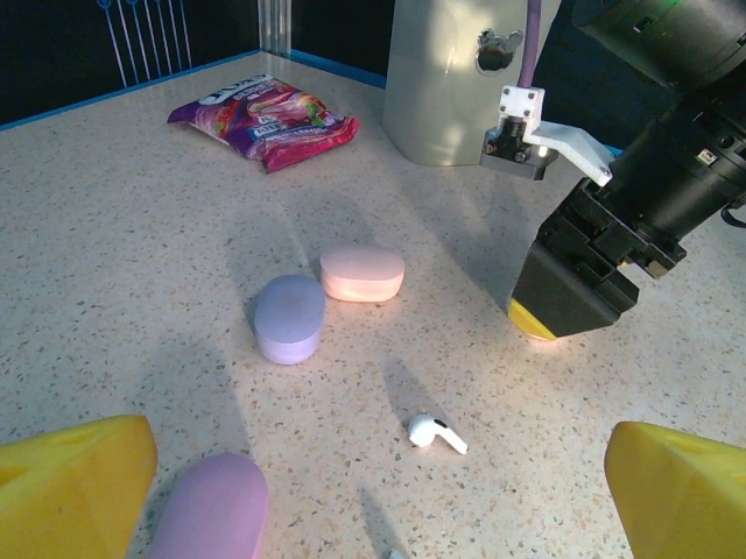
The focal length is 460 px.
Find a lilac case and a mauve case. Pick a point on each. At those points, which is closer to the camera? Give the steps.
Lilac case: pixel (288, 317), depth ~ 26.6 cm
Mauve case: pixel (210, 512), depth ~ 18.1 cm
Compare the depths: 18.1 < 26.6
Closer: mauve case
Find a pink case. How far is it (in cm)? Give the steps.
Location: (363, 273)
Edge pixels: (321, 273), (403, 273)
Size in the image = 403 - 321 = 82 px
Actual size ~ 5.6 cm
Distance = focal length * actual size / size in the image = 460 * 5.6 / 82 = 31.4 cm
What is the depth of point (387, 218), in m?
0.400
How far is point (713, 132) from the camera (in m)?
0.206
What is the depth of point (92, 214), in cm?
35.4
